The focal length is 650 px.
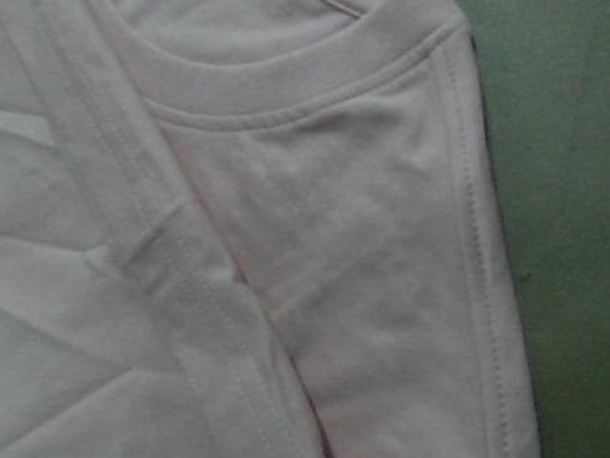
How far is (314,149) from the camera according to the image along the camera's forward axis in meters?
0.187

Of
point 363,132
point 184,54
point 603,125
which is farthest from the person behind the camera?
point 184,54

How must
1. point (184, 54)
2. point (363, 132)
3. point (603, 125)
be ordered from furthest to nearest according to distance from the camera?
1. point (184, 54)
2. point (363, 132)
3. point (603, 125)

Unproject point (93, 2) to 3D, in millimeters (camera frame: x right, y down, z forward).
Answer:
(-72, -78, 225)

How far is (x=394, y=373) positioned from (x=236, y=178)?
73 millimetres

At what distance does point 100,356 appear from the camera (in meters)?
0.201

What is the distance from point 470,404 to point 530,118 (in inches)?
2.94

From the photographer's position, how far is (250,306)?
0.600 feet

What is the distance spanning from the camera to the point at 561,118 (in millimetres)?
164

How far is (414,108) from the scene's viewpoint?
0.581 feet

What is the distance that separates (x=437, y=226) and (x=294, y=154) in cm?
4.7

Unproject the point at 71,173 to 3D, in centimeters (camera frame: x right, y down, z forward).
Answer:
(-7.5, -1.8, 21.5)

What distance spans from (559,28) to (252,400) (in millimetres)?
129

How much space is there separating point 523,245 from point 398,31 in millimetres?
69

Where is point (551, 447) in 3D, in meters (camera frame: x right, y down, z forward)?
(0.059, 0.052, 0.154)

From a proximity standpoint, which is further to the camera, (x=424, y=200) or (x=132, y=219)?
(x=132, y=219)

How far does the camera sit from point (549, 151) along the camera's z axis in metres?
0.164

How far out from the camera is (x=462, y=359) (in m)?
0.163

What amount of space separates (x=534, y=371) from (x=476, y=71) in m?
0.079

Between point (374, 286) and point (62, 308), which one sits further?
point (62, 308)

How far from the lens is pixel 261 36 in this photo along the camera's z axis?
0.651 feet

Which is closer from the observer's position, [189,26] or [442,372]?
[442,372]

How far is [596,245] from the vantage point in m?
0.156
